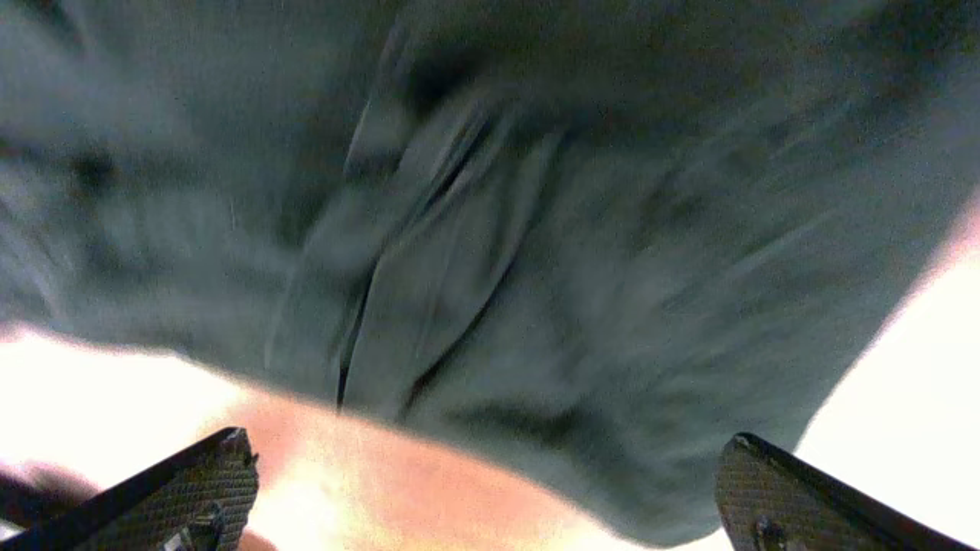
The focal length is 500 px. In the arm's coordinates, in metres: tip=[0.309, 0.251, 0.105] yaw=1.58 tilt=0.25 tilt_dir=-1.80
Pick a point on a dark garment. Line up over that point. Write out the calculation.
Dark garment: pixel (545, 227)
Where the gripper would land: (555, 260)
Error right in the picture ≈ -0.004 m
Error up in the picture ≈ 0.014 m
Picture right, in the arm's axes = (cos(yaw), sin(yaw)) = (cos(1.58), sin(1.58)) = (-0.009, 1.000)
Picture up, in the arm's axes = (-sin(yaw), cos(yaw)) = (-1.000, -0.009)
Move = error right × picture right + error up × picture up = -0.004 × (-0.009, 1.000) + 0.014 × (-1.000, -0.009) = (-0.014, -0.004) m
Target = tip + move = (0.309, 0.251) + (-0.014, -0.004) = (0.295, 0.247) m
Length of the move = √((-0.014)² + (-0.004)²) = 0.015 m
Already lined up (within 0.02 m)? 0.015 < 0.02, so yes
